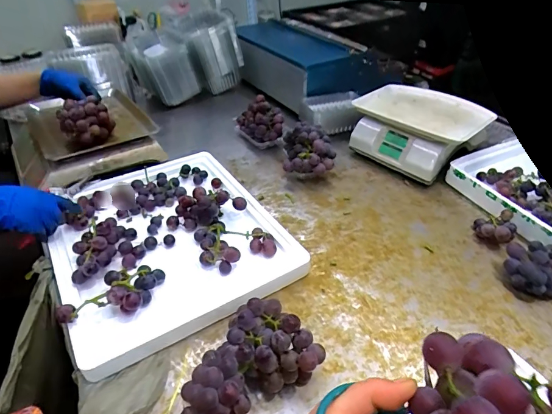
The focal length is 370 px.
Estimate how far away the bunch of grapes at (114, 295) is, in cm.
59.1
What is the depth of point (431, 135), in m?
0.880
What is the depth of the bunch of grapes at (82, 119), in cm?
86.8
